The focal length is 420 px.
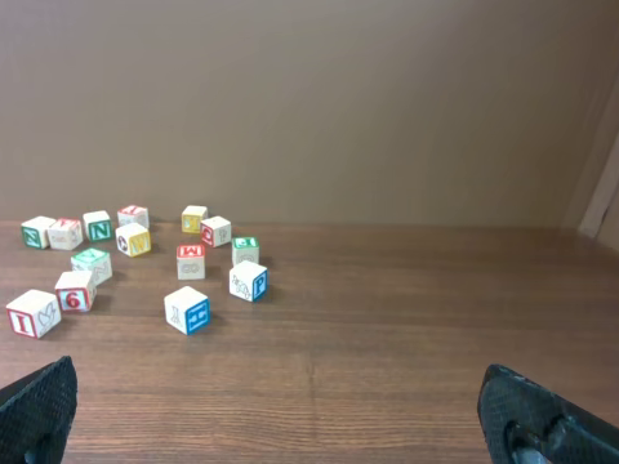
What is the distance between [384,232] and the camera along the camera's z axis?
638 millimetres

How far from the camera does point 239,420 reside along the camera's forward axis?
308 mm

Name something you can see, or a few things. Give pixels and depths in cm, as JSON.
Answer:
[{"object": "plain tan wall", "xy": [255, 77], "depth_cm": 55.4}]

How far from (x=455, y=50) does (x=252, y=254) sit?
388mm

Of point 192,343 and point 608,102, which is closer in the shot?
point 192,343

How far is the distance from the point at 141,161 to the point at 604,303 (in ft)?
2.009

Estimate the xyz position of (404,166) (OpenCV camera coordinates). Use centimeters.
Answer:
(14.0, -9.7, 63.6)

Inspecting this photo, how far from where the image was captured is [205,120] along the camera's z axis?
568 millimetres

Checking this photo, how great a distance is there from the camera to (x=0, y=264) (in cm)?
47.1

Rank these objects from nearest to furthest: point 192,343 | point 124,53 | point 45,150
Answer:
point 192,343, point 124,53, point 45,150

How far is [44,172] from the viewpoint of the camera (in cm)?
56.4

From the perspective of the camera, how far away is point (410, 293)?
1.612 ft

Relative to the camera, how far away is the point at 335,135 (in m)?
0.602

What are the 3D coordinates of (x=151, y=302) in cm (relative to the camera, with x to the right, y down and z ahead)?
(-16.7, 7.4, 43.1)

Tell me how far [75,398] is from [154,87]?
1.727ft

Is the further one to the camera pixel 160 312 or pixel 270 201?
pixel 270 201

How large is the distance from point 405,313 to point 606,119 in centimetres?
46.4

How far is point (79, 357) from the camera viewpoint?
34.8 cm
